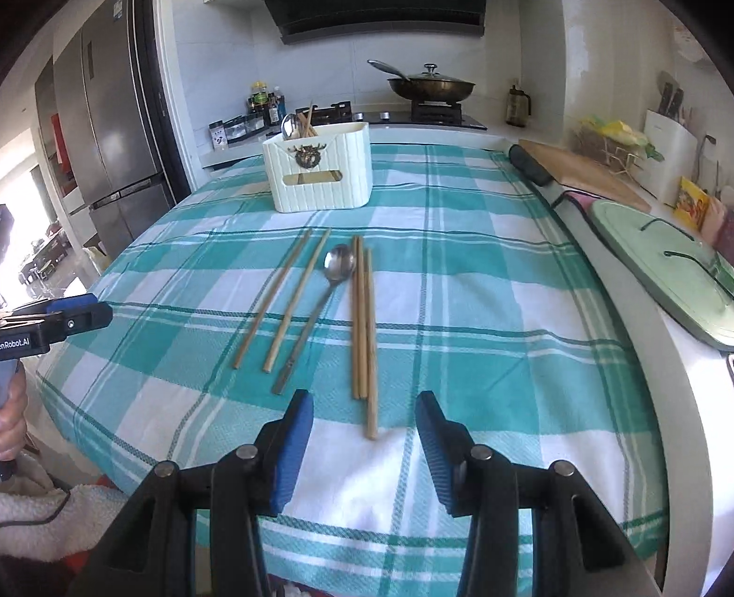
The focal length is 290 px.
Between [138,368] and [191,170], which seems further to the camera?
[191,170]

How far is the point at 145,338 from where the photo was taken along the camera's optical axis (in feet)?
0.871

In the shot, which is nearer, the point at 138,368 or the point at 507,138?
the point at 138,368

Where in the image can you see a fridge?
[119,132]

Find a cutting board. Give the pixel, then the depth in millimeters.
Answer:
(588,176), 376 millimeters

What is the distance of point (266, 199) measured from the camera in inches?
20.56

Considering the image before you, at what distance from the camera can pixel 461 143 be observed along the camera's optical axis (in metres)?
0.721

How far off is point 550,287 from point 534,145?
0.479m

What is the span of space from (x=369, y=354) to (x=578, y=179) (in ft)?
1.474

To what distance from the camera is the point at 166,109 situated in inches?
25.76

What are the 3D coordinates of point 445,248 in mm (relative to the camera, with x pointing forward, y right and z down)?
(345, 97, -63)

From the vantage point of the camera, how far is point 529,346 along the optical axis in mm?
224

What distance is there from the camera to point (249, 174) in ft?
2.292

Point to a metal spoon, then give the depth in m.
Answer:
[316,305], 0.284 m

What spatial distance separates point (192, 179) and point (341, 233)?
2.798 ft

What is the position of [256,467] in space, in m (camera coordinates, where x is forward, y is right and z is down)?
(0.066, -0.031, 0.046)

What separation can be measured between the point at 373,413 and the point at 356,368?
0.043 metres

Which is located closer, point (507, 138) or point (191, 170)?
point (507, 138)

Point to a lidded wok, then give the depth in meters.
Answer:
[431, 87], 0.761 meters

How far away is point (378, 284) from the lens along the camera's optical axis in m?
0.301

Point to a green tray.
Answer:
[673,263]

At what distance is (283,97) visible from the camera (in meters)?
1.137

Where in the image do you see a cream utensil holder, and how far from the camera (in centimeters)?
(320,172), 40.8 centimeters
